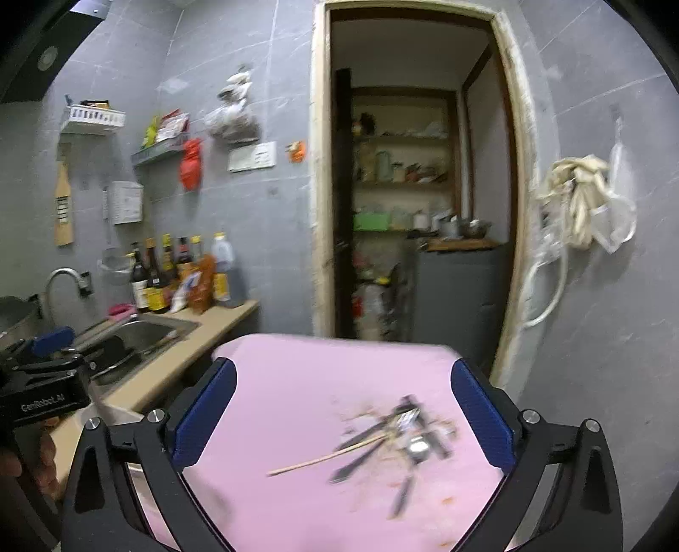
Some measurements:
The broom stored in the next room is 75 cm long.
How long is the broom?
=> The broom is 75 cm long.
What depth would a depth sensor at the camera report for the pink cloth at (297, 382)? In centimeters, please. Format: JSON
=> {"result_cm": 47.3}
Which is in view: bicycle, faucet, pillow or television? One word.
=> Faucet
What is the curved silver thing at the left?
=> It is a faucet over the sink.
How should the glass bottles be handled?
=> Grip firmly and keep upright.
